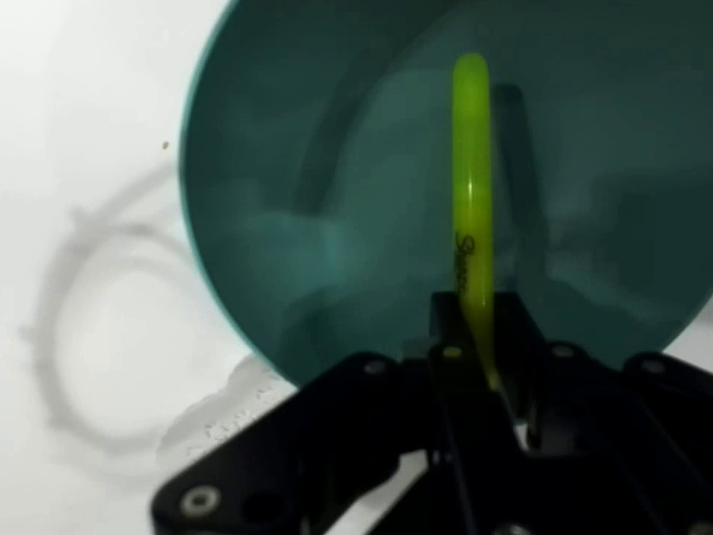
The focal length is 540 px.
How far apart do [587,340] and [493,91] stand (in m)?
0.106

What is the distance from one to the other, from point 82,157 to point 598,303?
211 millimetres

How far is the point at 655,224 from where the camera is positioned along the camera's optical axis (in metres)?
0.199

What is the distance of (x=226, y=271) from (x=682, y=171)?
15.9 centimetres

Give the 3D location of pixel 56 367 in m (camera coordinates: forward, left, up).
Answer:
(0.253, 0.136, -0.046)

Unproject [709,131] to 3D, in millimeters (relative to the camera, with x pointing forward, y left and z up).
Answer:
(173, -115, 44)

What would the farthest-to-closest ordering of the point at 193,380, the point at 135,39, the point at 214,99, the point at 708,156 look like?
the point at 193,380 > the point at 135,39 > the point at 708,156 > the point at 214,99

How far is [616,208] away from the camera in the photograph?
8.28 inches

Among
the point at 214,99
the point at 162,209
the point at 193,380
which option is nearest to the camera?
the point at 214,99

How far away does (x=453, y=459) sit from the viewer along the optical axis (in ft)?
0.279

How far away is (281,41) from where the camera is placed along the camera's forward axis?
164 millimetres

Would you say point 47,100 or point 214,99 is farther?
point 47,100

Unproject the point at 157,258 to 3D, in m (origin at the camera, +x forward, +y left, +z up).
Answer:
(0.233, 0.084, 0.004)

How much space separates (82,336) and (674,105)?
0.253 m

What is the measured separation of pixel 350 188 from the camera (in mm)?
225

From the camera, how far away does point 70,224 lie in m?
0.226

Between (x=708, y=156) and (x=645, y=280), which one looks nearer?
(x=708, y=156)

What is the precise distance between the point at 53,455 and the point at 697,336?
322 millimetres

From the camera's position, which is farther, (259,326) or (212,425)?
(212,425)

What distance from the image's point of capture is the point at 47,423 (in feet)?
0.872

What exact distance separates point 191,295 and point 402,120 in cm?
11.7

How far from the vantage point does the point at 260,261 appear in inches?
7.56

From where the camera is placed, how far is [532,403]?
130mm
